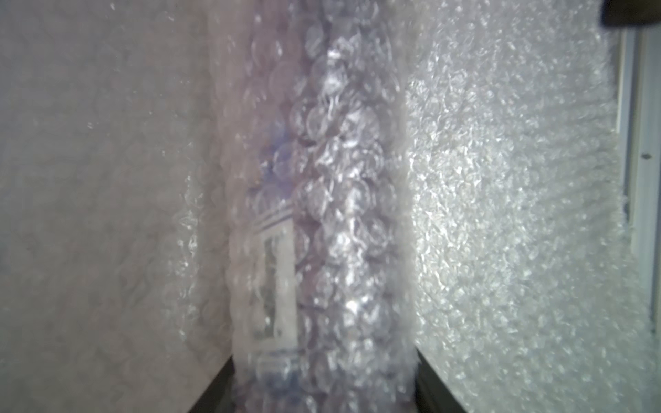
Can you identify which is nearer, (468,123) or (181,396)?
(181,396)

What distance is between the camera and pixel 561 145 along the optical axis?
0.469 ft

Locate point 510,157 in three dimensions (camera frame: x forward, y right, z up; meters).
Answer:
(0.137, 0.110, 0.030)

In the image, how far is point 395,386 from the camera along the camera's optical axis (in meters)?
0.066

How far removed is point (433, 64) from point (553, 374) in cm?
18.6

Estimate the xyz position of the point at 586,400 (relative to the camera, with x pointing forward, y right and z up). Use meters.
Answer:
(0.142, 0.162, -0.109)

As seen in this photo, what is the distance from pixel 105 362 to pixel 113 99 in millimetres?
114

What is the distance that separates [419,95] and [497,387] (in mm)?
162

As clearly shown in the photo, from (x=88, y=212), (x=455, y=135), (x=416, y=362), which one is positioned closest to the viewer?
(x=416, y=362)

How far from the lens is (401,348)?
0.256 ft

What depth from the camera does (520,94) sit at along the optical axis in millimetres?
139

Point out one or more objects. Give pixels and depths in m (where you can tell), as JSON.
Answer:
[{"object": "white label", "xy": [277, 279]}, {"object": "bubble wrap", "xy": [501, 179], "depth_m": 0.135}, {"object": "purple bottle", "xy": [282, 153]}]

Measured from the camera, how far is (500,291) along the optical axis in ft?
0.440

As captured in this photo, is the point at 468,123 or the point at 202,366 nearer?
the point at 202,366

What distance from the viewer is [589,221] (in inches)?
5.70

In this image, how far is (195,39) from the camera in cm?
11.2

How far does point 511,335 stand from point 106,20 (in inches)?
10.26

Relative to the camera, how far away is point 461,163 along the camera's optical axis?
131 millimetres
